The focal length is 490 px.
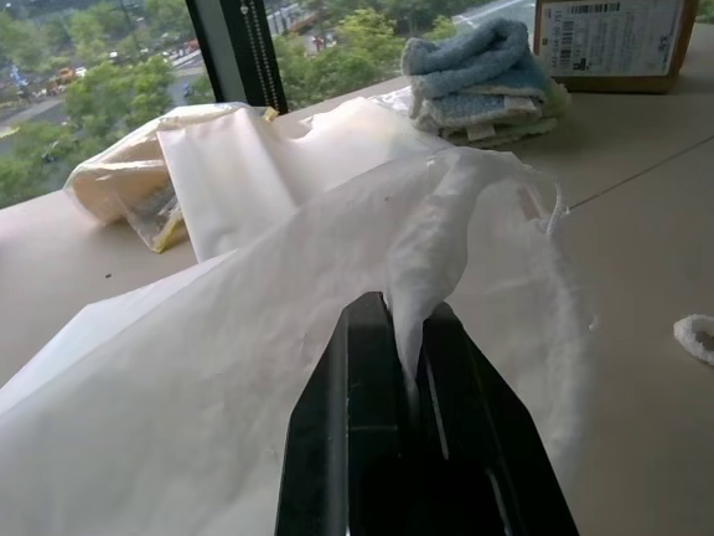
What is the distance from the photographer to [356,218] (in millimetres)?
132

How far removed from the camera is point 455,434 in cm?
6.0

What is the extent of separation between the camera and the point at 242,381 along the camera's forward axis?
0.124 meters

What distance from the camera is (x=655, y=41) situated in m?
0.459

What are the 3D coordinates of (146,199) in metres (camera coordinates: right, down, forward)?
(-0.179, -0.058, 0.411)

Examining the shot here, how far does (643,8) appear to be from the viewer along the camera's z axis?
1.472 feet

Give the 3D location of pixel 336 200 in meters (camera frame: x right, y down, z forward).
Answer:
(-0.006, -0.019, 0.138)

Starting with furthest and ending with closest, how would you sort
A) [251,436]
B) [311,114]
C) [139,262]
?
[311,114] > [139,262] > [251,436]

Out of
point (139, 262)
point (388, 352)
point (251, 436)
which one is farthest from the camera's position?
point (139, 262)

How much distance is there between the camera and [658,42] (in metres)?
0.459

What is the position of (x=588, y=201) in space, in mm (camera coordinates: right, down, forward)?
(163, -47, 349)

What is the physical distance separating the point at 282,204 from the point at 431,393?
31.2 cm

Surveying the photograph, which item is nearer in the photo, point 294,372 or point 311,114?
point 294,372

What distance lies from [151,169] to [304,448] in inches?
15.71

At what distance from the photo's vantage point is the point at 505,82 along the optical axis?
1.382 feet

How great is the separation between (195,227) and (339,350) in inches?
11.95

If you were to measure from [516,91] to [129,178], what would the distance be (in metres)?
0.333

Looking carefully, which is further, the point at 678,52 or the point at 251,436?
the point at 678,52

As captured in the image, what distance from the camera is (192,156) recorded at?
40.1 centimetres

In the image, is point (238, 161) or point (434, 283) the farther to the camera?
point (238, 161)

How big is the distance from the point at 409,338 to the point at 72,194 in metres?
0.431

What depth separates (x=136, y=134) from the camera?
1.452 ft

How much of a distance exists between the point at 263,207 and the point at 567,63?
0.361m
